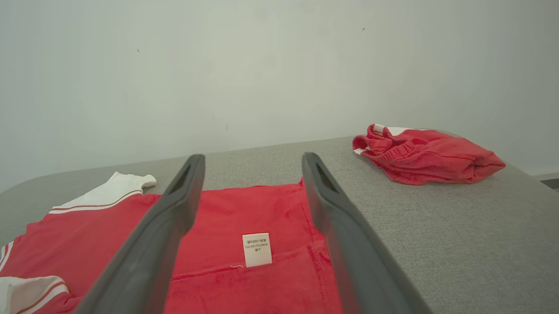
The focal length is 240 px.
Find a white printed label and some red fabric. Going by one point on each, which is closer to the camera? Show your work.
White printed label: at (258, 256), depth ≈ 23.8 cm
Red fabric: at (421, 157), depth ≈ 31.0 cm
Compare the depths: 23.8 < 31.0
Answer: white printed label
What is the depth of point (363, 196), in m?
0.318
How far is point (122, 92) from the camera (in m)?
0.680
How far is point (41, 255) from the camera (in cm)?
30.3
